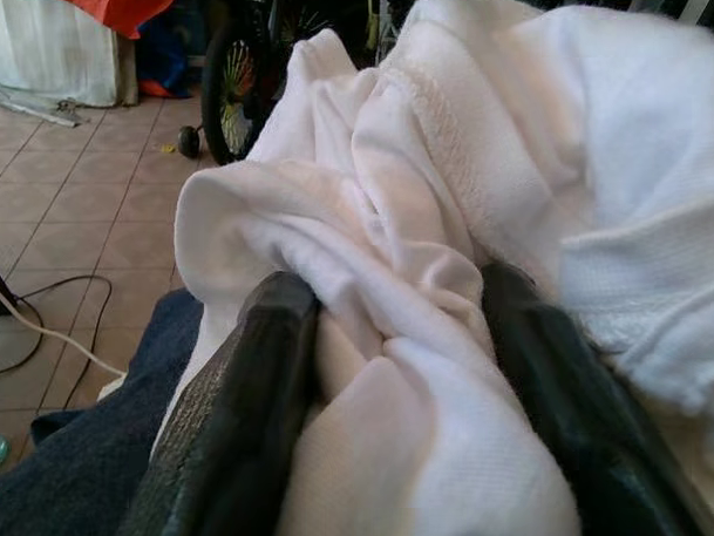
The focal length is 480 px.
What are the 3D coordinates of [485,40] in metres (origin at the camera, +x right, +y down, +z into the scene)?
(0.027, -0.048, 0.100)

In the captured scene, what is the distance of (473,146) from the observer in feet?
0.293

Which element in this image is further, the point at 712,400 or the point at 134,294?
the point at 134,294

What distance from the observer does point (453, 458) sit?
0.059 metres

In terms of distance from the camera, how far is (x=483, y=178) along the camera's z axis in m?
0.089

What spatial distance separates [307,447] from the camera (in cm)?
6.3

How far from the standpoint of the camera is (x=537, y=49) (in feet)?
0.327

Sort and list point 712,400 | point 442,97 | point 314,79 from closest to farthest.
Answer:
point 712,400, point 442,97, point 314,79

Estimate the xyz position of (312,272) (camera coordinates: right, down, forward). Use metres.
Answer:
(-0.008, 0.001, 0.082)

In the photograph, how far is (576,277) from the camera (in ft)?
0.263

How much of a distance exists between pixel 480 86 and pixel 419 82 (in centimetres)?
1.2

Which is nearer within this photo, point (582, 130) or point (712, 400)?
point (712, 400)

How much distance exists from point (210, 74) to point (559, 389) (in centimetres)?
123.5

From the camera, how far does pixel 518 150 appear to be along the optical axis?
8.8cm

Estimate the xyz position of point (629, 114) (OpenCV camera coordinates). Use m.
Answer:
(0.048, -0.027, 0.083)

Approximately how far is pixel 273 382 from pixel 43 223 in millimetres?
1366

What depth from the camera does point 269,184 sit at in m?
0.090

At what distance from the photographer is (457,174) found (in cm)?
8.9

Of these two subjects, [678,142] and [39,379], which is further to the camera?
[39,379]

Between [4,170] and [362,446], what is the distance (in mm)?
1619

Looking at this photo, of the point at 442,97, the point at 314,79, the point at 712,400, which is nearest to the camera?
the point at 712,400

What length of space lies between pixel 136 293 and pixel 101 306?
7.4 cm

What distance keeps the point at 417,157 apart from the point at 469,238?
18 millimetres
